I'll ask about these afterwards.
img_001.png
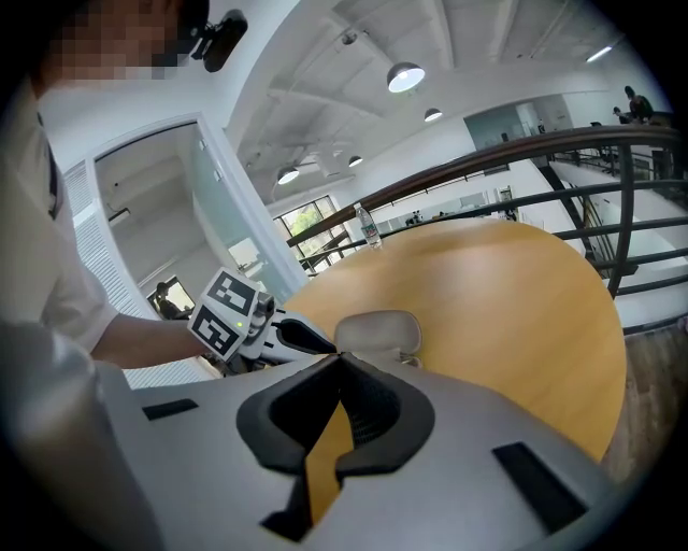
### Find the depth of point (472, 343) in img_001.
Around 19.7 cm.

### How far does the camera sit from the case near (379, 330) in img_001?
Maybe 27.1 cm.

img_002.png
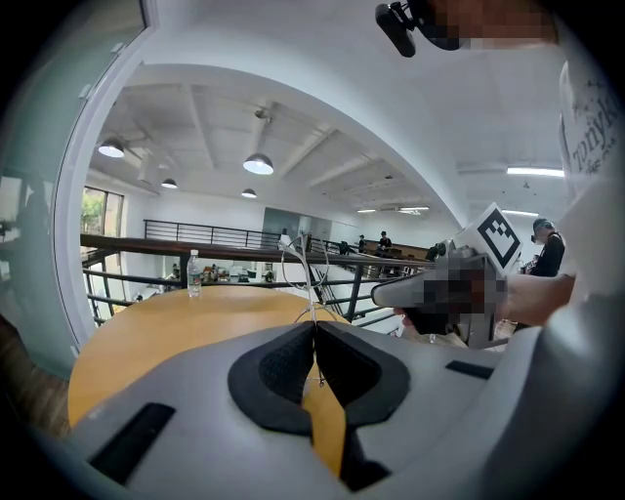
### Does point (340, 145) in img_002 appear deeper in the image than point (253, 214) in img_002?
no

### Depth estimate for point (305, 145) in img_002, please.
Roughly 371.4 cm from the viewpoint.

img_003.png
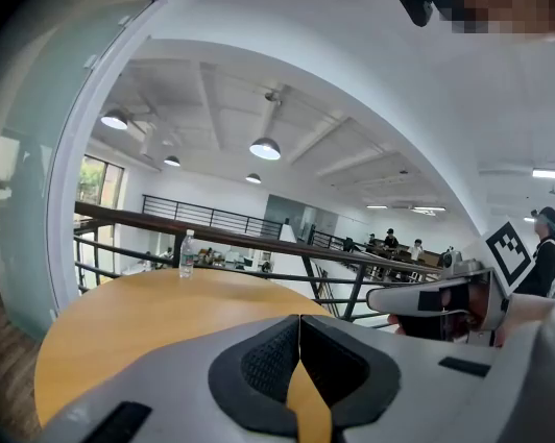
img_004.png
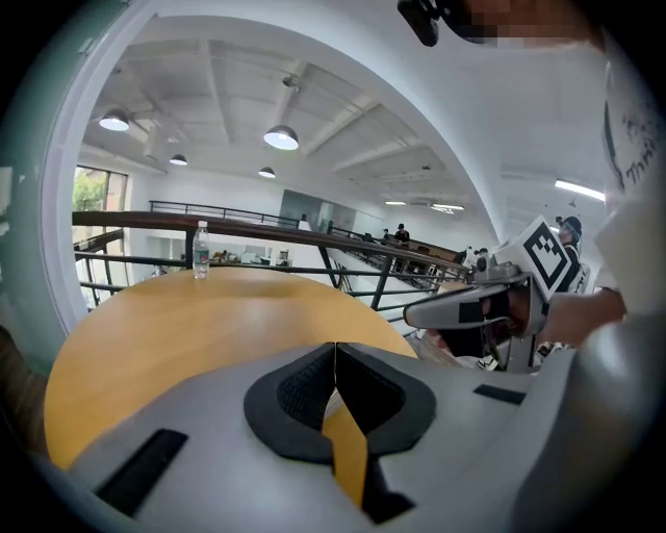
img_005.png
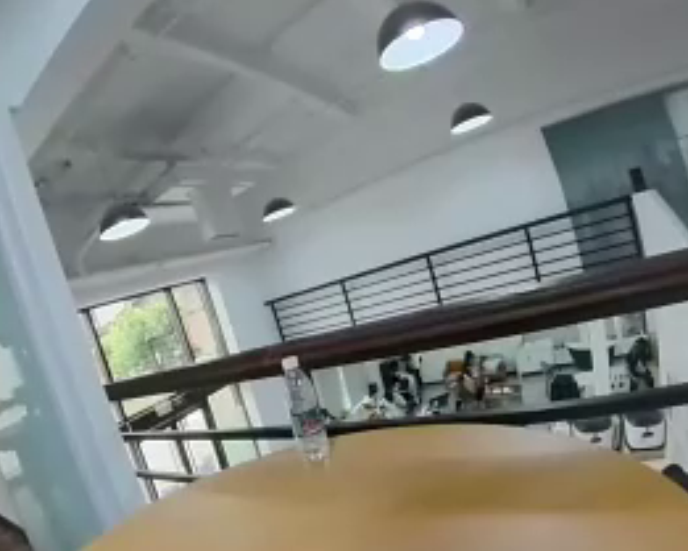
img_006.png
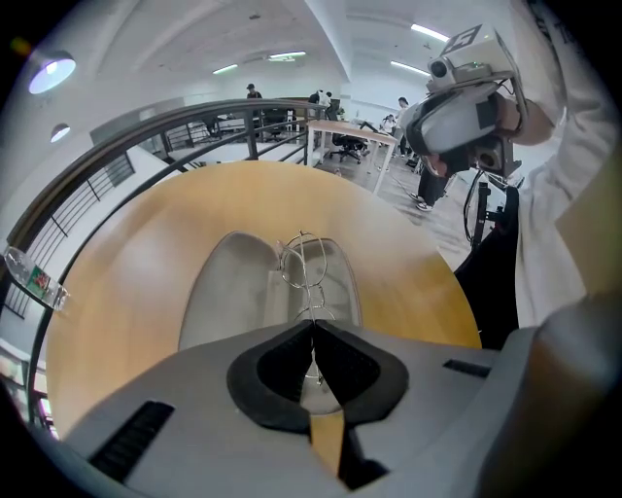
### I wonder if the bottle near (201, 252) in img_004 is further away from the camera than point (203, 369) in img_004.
yes

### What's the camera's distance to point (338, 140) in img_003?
Point (338, 140) in img_003 sits about 391.8 cm away.

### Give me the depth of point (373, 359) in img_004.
Around 7.7 cm.

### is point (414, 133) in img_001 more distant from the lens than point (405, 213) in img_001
no

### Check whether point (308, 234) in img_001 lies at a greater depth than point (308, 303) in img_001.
yes

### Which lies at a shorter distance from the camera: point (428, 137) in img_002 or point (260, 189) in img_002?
Should be point (428, 137) in img_002.

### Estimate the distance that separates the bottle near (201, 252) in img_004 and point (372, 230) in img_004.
I get 734.0 cm.

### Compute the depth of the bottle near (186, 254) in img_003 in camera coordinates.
Approximately 69.0 cm.

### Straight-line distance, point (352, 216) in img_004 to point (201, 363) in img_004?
That's roughly 750.1 cm.

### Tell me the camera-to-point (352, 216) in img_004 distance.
717.7 cm or so.

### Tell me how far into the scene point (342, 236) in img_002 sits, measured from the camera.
I'd estimate 793.9 cm.

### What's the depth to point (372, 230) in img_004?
It's about 725.3 cm away.

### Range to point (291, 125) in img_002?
Depth: 291.1 cm.

